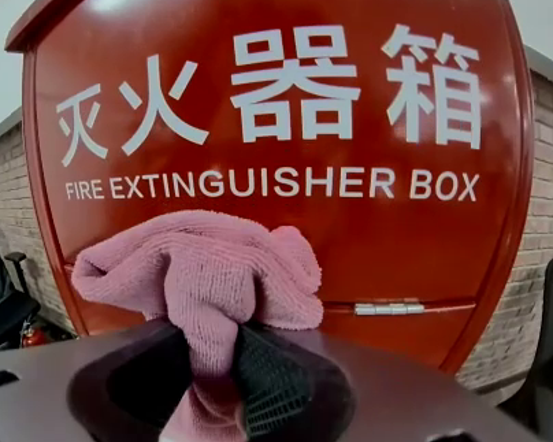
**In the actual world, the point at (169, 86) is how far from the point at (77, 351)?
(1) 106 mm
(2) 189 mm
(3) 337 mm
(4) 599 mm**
(1) 106 mm

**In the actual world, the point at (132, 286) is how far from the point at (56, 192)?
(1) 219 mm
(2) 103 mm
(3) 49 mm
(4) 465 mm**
(2) 103 mm

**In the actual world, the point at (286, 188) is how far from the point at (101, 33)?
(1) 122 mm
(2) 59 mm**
(1) 122 mm

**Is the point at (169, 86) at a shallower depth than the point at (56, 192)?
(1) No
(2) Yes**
(2) Yes

